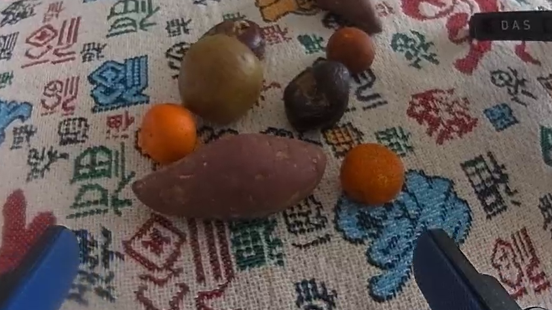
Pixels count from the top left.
How far should the jaws open to grab the sweet potato? Use a full sentence.
The width across the sweet potato works out to 40 mm.
Guess how far the sweet potato is from the lens. Use a full sentence.
From the lens, the sweet potato is about 178 mm away.
What's the z-distance of the patterned tablecloth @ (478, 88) from the camera? Use a full sentence.
The range from the camera to the patterned tablecloth is 248 mm.
If I'm looking through this camera, how far away is the green fruit? Use a full sentence.
The z-distance from the camera to the green fruit is 215 mm.
What's the distance between the green fruit @ (221, 75) and the patterned tablecloth? Use a full sentence.
Taking depth into account, the green fruit and the patterned tablecloth are 179 mm apart.
